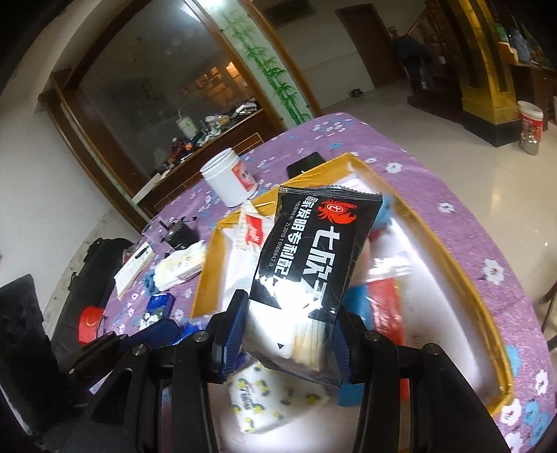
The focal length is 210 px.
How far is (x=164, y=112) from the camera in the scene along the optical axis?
1.160 m

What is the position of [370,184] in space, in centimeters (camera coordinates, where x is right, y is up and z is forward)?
(10.7, 6.9, 24.4)

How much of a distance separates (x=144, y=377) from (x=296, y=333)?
7.2 cm

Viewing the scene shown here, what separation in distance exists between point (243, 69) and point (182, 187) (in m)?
0.883

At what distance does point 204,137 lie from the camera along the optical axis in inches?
48.43

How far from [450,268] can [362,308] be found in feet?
0.218

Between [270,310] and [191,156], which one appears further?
[191,156]

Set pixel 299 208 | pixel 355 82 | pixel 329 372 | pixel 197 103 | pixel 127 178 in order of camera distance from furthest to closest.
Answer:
1. pixel 355 82
2. pixel 127 178
3. pixel 197 103
4. pixel 299 208
5. pixel 329 372

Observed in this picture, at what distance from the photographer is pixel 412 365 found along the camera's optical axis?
60 mm

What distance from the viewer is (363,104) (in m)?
2.927

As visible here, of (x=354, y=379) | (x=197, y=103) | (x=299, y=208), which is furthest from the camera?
(x=197, y=103)

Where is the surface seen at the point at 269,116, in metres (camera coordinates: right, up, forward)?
(-0.082, 0.730, 1.114)

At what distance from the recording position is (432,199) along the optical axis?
0.632 ft

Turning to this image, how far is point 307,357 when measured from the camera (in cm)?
9.4

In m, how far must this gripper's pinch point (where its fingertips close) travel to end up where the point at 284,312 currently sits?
0.029

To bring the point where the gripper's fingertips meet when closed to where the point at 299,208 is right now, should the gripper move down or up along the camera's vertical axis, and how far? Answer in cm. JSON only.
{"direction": "up", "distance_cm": 5.5}

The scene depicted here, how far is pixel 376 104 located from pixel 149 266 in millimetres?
3636

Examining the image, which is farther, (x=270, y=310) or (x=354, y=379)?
(x=270, y=310)

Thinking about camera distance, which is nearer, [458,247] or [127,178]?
[458,247]

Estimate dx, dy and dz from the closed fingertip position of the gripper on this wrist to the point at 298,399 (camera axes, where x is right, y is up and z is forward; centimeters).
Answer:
(1.0, -8.4, 0.1)

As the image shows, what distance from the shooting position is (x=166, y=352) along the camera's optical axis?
0.228ft

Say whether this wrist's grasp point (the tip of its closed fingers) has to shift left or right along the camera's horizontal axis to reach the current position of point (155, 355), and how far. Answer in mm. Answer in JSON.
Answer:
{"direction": "left", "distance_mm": 53}

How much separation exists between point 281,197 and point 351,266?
0.067m

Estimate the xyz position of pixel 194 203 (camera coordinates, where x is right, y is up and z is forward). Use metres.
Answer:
(-0.281, 0.116, 0.630)

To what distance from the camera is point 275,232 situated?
11.9 centimetres

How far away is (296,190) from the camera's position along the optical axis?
0.143 metres

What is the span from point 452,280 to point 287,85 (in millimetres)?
1415
